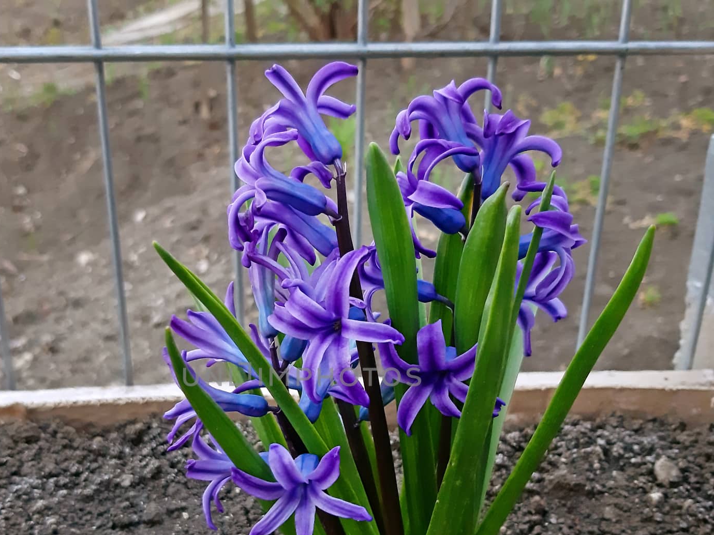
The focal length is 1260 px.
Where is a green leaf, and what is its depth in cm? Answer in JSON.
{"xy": [453, 482], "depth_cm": 38.1}
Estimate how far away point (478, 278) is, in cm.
38.4
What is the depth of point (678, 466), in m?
0.593
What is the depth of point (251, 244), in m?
0.367
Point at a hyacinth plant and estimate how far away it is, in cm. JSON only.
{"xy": [385, 354], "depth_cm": 37.5}
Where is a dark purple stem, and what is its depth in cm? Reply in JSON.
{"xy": [374, 408], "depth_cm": 40.1}
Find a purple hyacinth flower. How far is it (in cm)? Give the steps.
Position in the image: (330, 324)
Endpoints: (320, 400), (337, 258)
Size in the image = √((337 − 320)² + (400 − 258)²) = 143 px
Real size ≈ 4.1 cm
Depth = focal length × real size / size in the image = 1260 × 4.1 / 143 = 36.1 cm
